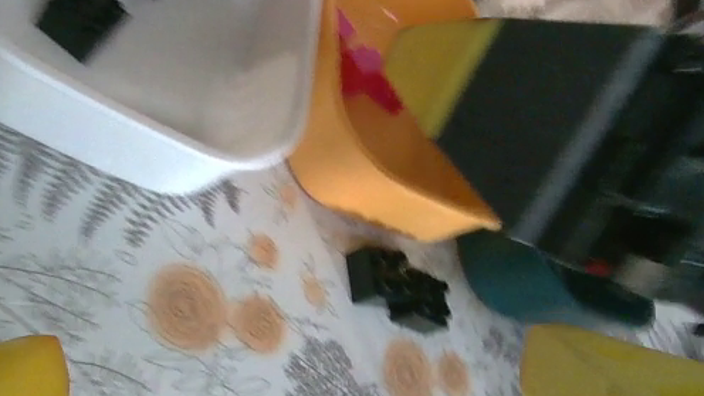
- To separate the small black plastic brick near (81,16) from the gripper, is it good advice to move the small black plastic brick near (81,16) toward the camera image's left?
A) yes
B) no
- A
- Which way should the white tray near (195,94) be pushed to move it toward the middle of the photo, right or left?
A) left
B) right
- B
